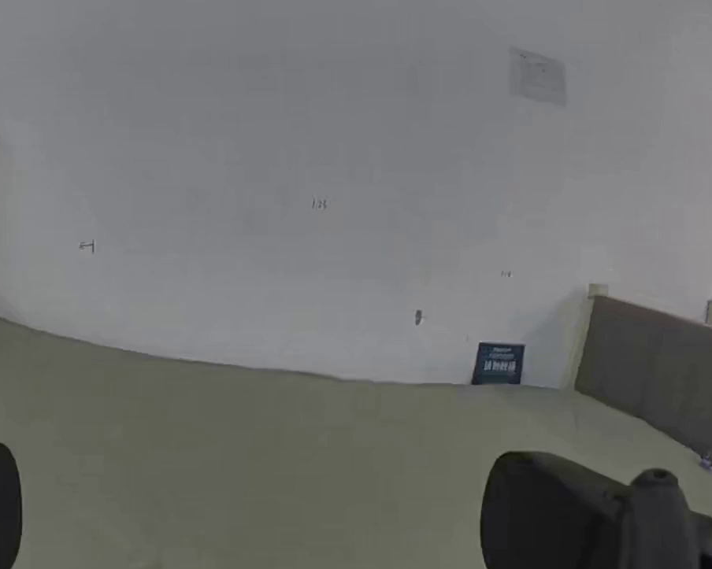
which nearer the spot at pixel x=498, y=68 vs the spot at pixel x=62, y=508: The spot at pixel x=62, y=508.
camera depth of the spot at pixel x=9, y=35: 0.9 meters.
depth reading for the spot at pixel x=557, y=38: 1.3 meters.
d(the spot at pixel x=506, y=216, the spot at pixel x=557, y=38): 0.7 meters.
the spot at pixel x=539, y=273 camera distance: 1.4 meters.
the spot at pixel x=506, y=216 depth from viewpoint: 1.3 meters.
